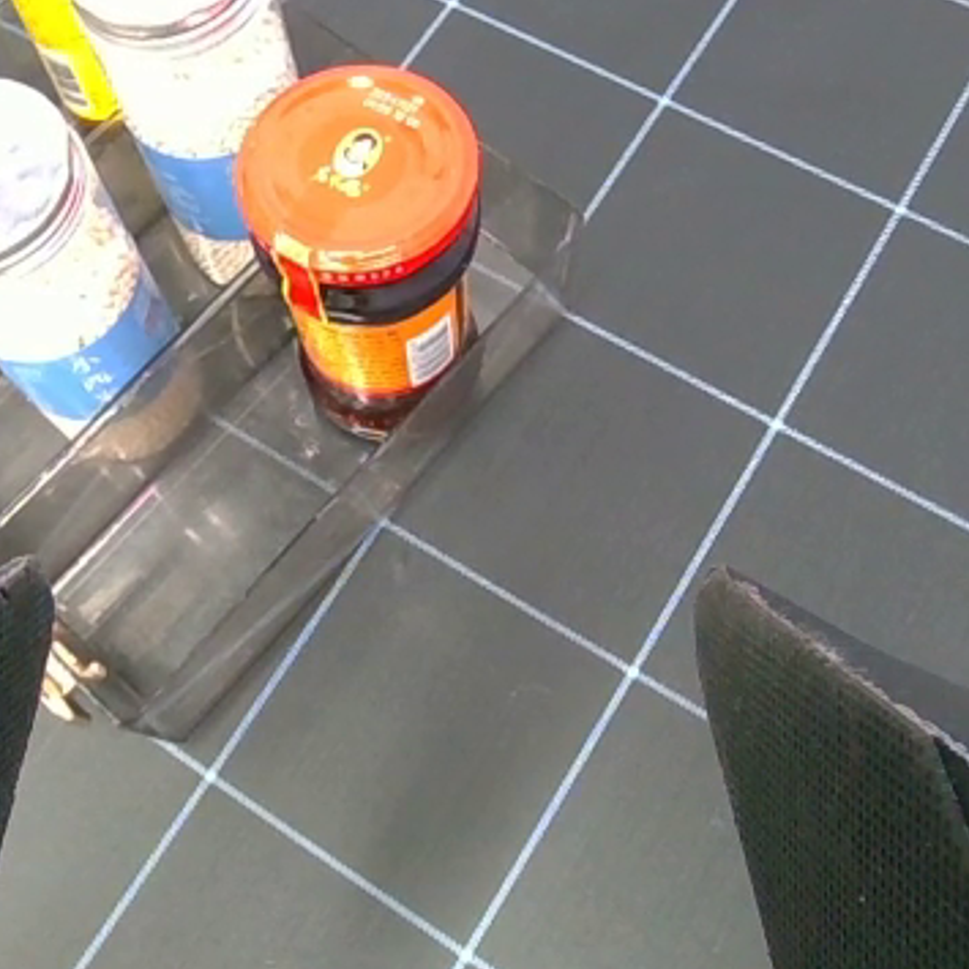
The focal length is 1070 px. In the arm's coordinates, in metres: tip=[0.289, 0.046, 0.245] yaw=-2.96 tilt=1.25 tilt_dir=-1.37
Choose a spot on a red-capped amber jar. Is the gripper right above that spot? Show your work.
Red-capped amber jar: at (358, 176)
Spot straight below the gripper: (420, 771)
Error right in the picture: about -0.011 m
Error up in the picture: about 0.138 m
Picture right, in the arm's axes = (cos(yaw), sin(yaw)) = (cos(-2.96), sin(-2.96)) = (-0.984, -0.181)
Picture up, in the arm's axes = (-sin(yaw), cos(yaw)) = (0.181, -0.984)
Move = error right * picture right + error up * picture up = -0.011 * (-0.984, -0.181) + 0.138 * (0.181, -0.984) = (0.036, -0.134) m
New position = tip + move = (0.289, 0.046) + (0.036, -0.134) = (0.325, -0.088) m
Distance to move = sqrt(0.036^2 + (-0.134)^2) = 0.139 m
Lined up (within 0.02 m)? 0.139 >= 0.02, so no
